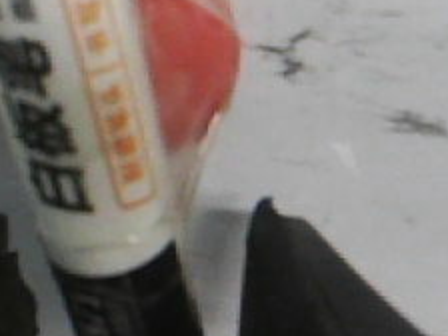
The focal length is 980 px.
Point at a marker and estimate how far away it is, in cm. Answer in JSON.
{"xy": [53, 23], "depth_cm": 8.7}
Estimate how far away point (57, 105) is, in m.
0.09
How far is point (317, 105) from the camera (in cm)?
12.2
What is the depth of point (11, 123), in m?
0.10
